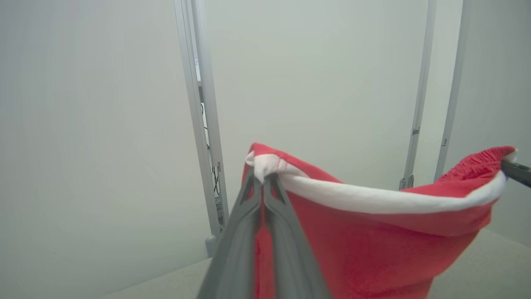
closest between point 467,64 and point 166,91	point 166,91
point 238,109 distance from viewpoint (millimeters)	655
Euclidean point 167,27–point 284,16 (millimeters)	349
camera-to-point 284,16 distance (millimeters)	629
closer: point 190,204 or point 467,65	point 190,204
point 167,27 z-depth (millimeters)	516
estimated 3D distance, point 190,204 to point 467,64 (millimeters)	1176
